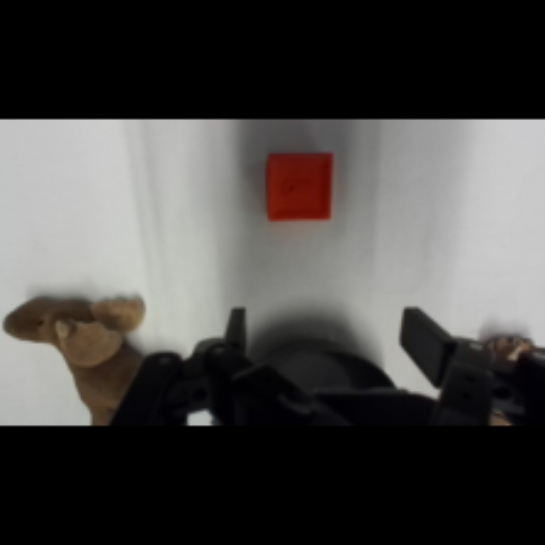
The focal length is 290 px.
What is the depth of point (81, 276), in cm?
32.5
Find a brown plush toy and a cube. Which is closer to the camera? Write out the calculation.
Brown plush toy: at (86, 341), depth ≈ 28.4 cm
Cube: at (300, 186), depth ≈ 25.6 cm
Compare the depths: 25.6 < 28.4
Answer: cube
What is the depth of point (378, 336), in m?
0.346
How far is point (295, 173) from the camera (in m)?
0.254
